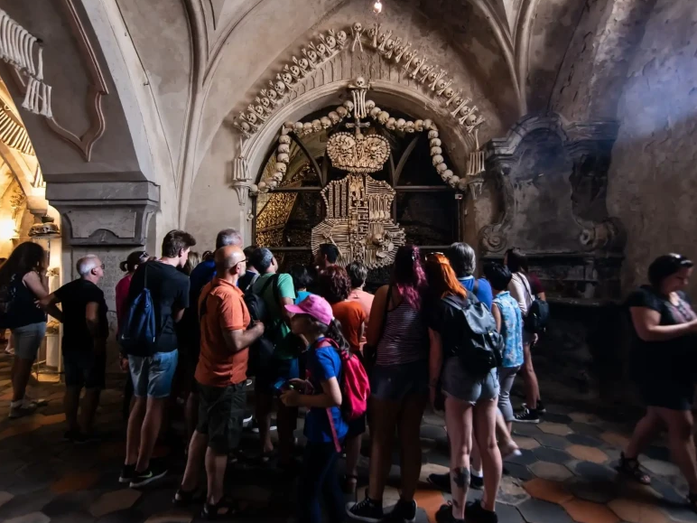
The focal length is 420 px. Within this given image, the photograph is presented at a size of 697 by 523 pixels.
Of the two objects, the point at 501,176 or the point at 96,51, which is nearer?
the point at 96,51

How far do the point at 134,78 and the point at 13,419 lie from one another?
10.9 feet

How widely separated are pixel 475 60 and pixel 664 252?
299cm

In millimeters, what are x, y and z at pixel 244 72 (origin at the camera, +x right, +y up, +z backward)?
(-1260, 2284, -5033)

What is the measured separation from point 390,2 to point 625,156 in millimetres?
3261

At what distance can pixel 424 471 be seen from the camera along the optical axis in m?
2.71

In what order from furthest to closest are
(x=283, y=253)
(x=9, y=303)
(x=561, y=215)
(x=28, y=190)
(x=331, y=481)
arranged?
(x=28, y=190) → (x=283, y=253) → (x=561, y=215) → (x=9, y=303) → (x=331, y=481)

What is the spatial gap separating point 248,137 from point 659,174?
433cm

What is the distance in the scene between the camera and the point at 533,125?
178 inches

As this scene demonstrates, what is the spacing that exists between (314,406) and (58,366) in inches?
178

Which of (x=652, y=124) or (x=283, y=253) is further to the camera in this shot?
(x=283, y=253)

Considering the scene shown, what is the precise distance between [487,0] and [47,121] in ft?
15.5

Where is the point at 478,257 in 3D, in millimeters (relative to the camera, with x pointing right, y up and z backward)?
(1561, 44, -4977)

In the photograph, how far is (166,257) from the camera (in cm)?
260

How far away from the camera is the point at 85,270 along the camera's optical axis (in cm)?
308

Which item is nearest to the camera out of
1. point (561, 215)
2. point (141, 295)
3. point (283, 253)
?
point (141, 295)

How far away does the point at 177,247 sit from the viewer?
2600mm

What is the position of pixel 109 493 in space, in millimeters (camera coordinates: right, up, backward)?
(-1398, -1359, -2488)

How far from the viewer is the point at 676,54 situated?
3569 millimetres

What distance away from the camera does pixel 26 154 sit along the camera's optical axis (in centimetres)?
684

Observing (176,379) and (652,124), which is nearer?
(176,379)

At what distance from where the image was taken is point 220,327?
7.00 feet

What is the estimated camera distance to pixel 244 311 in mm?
2186
